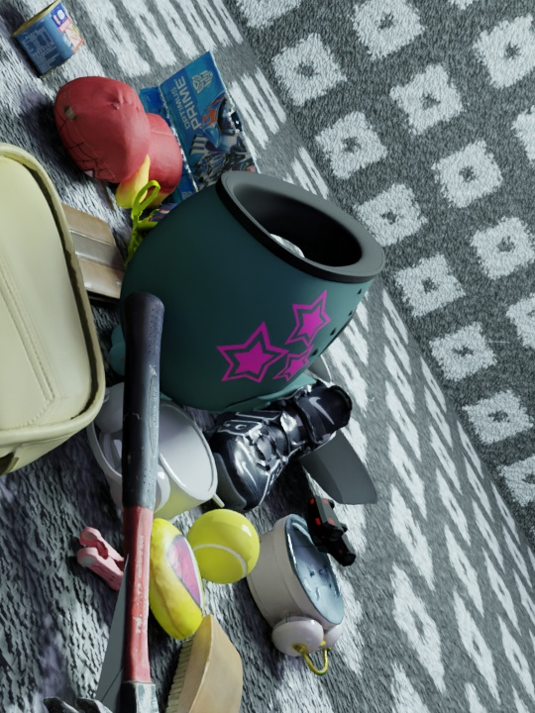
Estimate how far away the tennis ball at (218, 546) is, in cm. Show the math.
Opposite edges: (223, 508), (223, 584)
True span across the view ≈ 6.7 cm
Apparent span = 584 − 508 = 76 px
Focal length ≈ 910 px
Distance from the camera = focal length × true span / apparent span = 910 × 6.7 / 76 = 80.2 cm
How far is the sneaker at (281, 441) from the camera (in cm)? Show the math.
Opposite edges: (219, 497), (340, 386)
True span across the view ≈ 17.5 cm
Apparent span = √((340 − 219)² + (497 − 386)²) = 164 px
Distance from the camera = focal length × true span / apparent span = 910 × 17.5 / 164 = 97.1 cm
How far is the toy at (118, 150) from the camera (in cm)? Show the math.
Opposite edges: (62, 85), (172, 192)
True span across the view ≈ 17.7 cm
Apparent span = √((172 − 62)² + (192 − 85)²) = 153 px
Distance from the camera = focal length × true span / apparent span = 910 × 17.7 / 153 = 105.3 cm
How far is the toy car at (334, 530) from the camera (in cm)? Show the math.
Opposite edges: (311, 498), (348, 566)
True span across the view ≈ 8.0 cm
Apparent span = √((348 − 311)² + (566 − 498)²) = 77 px
Distance from the camera = focal length × true span / apparent span = 910 × 8.0 / 77 = 94.5 cm
